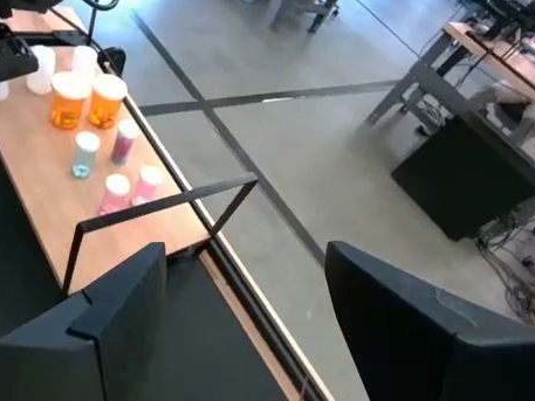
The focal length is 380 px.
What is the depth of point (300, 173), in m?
2.166
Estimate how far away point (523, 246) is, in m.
2.639
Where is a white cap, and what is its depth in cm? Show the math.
Pixel: (110, 87)
Opposite edges: (93, 87), (125, 87)
Size in the image = 125 - 93 = 32 px
Actual size ≈ 4.3 cm
Depth = focal length × actual size / size in the image = 380 × 4.3 / 32 = 51.1 cm
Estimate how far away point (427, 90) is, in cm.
244.3
